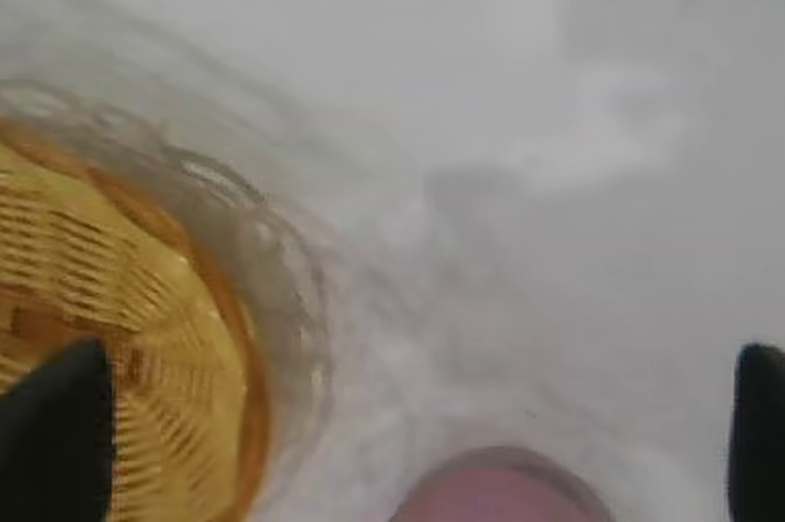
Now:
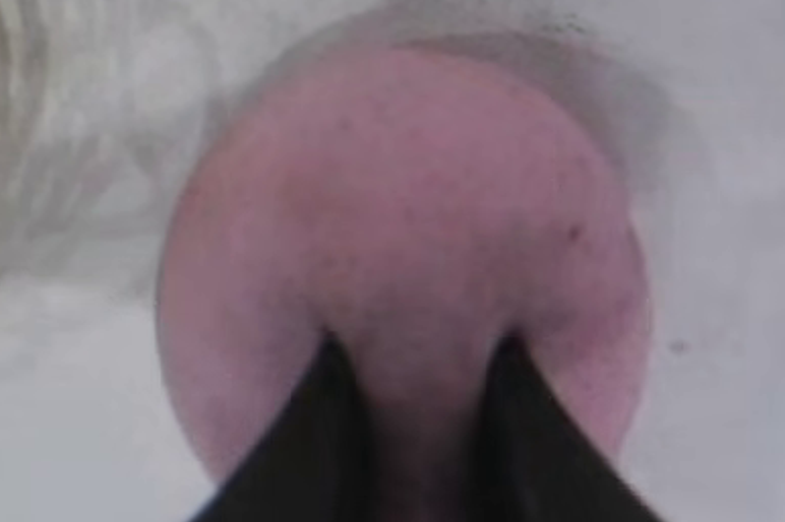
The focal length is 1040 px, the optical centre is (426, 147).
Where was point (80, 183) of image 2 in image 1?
[330, 486]
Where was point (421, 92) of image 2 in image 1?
[517, 473]
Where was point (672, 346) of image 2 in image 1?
out of view
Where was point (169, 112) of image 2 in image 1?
[386, 455]
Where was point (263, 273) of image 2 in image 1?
out of view
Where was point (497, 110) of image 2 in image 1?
[555, 491]
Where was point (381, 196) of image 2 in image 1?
out of view
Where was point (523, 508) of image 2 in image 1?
on the gripper
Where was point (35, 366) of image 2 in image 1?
out of view
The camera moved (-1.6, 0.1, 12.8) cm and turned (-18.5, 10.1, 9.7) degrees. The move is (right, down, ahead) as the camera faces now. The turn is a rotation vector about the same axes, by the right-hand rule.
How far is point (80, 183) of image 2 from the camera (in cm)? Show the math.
Same point in image 1: (330, 486)
Lens distortion: small
Corrected for the turn = (330, 486) rotated by (18.5, -10.1, -9.7) degrees = (179, 170)
Parallax in x = 179 - 80 = 99 px
Pixels from centre = 179 - 426 = -247 px
Depth = (focal length × move right - pixels from centre × move ahead) / parallax = (1040 × (-1.6) - (-247) × 12.8) / 99 = (-1664 - (-3161.6)) / 99 = 1497.6 / 99 = 15.1 cm
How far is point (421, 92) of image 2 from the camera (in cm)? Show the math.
Same point in image 1: (517, 473)
Lens distortion: small
Corrected for the turn = (517, 473) rotated by (18.5, -10.1, -9.7) degrees = (356, 124)
Parallax in x = 356 - 421 = -65 px
Pixels from centre = 356 - 426 = -70 px
Depth = (focal length × move right - pixels from centre × move ahead) / parallax = (1040 × (-1.6) - (-70) × 12.8) / (-65) = (-1664 - (-896)) / (-65) = -768 / (-65) = 11.8 cm
